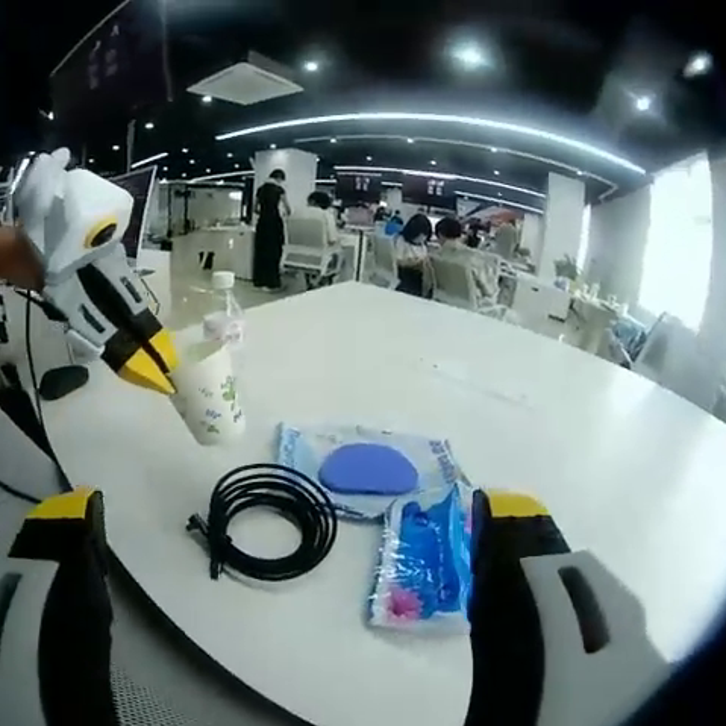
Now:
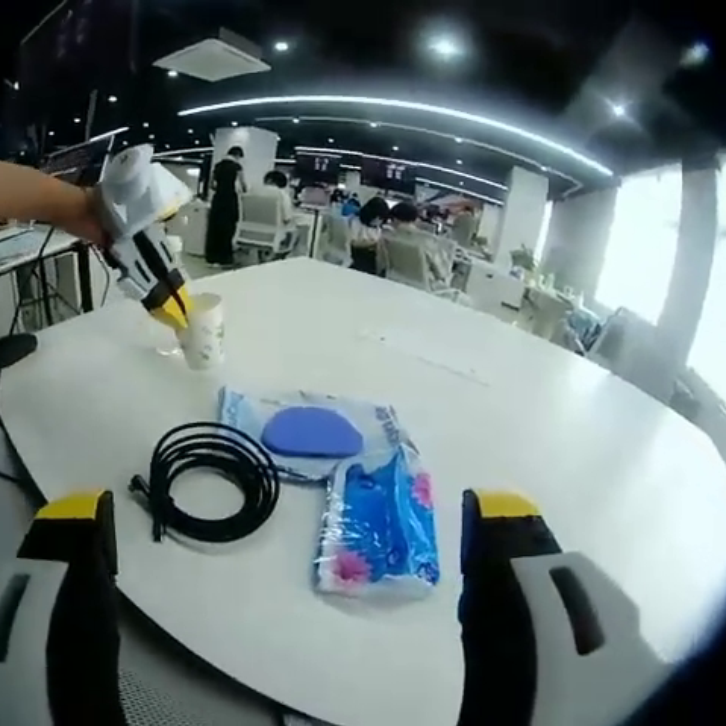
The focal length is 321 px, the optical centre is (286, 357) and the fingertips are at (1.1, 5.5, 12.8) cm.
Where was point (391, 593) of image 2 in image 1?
[441, 628]
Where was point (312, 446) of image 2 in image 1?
[369, 483]
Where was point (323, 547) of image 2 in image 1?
[378, 584]
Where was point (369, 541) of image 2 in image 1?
[422, 578]
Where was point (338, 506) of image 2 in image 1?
[394, 544]
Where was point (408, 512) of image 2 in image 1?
[461, 547]
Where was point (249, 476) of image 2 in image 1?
[306, 514]
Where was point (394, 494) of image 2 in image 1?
[449, 531]
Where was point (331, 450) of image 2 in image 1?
[387, 487]
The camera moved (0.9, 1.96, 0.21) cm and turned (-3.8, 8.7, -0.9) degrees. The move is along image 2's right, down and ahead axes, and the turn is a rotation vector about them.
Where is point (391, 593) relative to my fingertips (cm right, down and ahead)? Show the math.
Same point in image 1: (441, 628)
Lens distortion: too large to triangulate
Estimated depth ≈ 18.3 cm
Right of the camera ≈ 7.9 cm
Down from the camera ≈ 17.8 cm
From the fingertips = (right, down, depth) − fingertips = (7.9, 17.8, 18.3) − (1.1, 5.5, 12.8) = (6.8, 12.3, 5.5) cm
Would closing now pinch that exact spot? no
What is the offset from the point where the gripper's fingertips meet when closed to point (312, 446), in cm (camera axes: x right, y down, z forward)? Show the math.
Same point in image 1: (369, 483)
Lens distortion: too large to triangulate
Estimated depth ≈ 32.9 cm
Right of the camera ≈ 2.8 cm
Down from the camera ≈ 9.4 cm
From the fingertips = (right, down, depth) − fingertips = (2.8, 9.4, 32.9) − (1.1, 5.5, 12.8) = (1.7, 3.9, 20.1) cm
Would closing now pinch that exact spot? no
